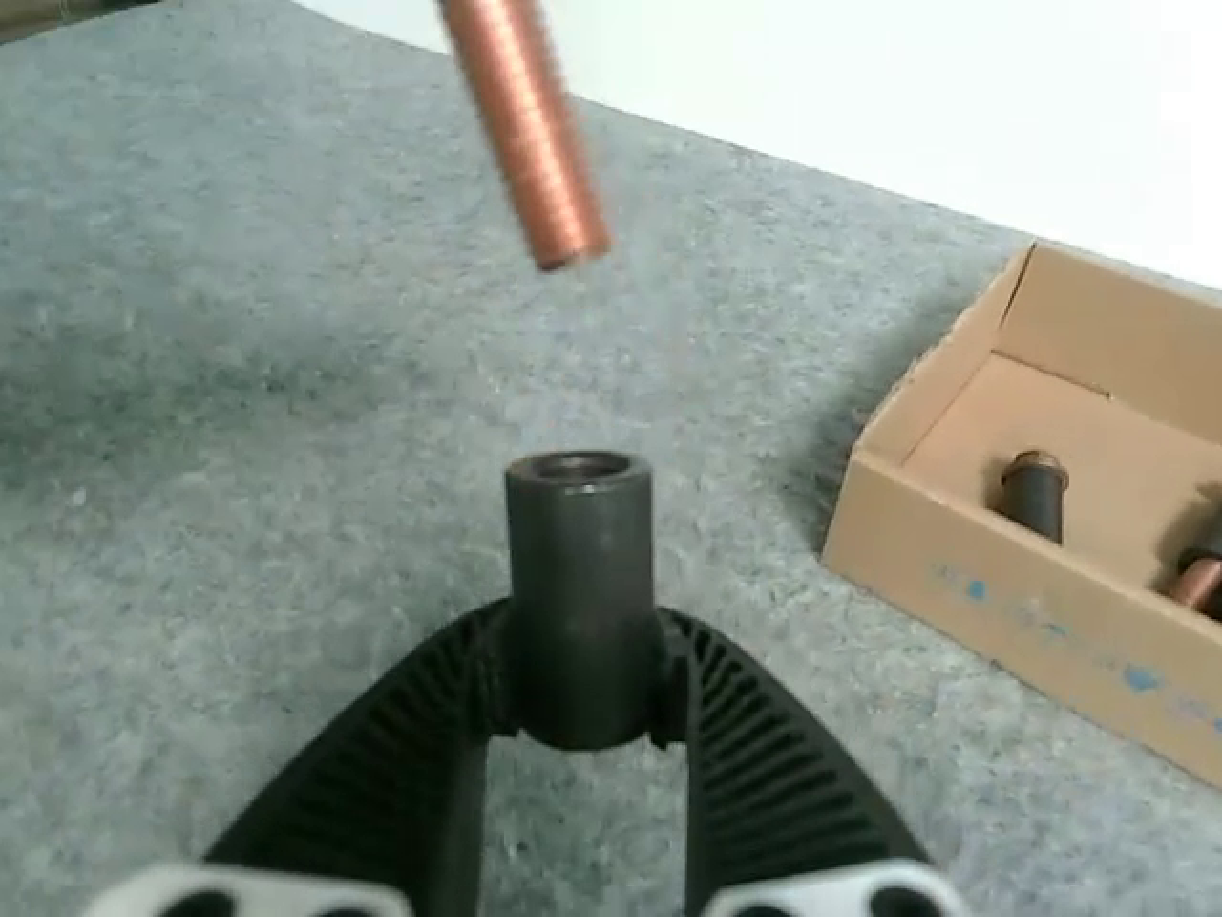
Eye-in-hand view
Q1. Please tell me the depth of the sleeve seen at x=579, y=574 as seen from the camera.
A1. Roughly 10.8 centimetres from the viewpoint.

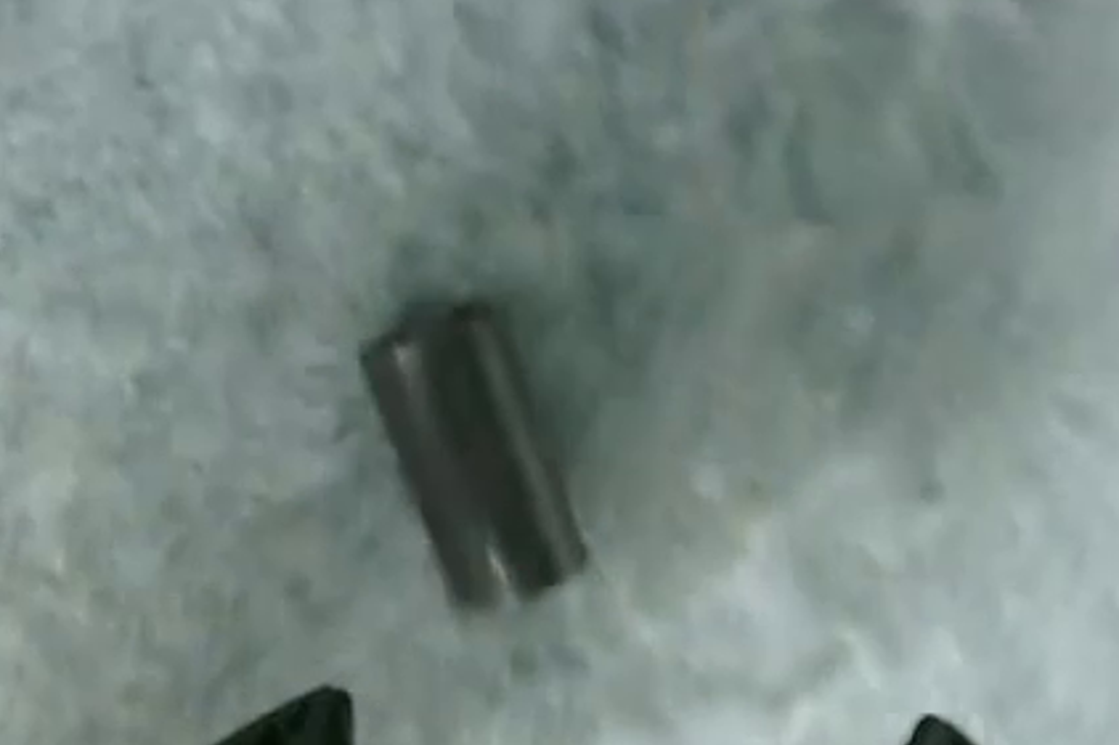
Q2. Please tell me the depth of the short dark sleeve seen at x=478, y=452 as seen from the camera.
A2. Roughly 14.5 centimetres from the viewpoint.

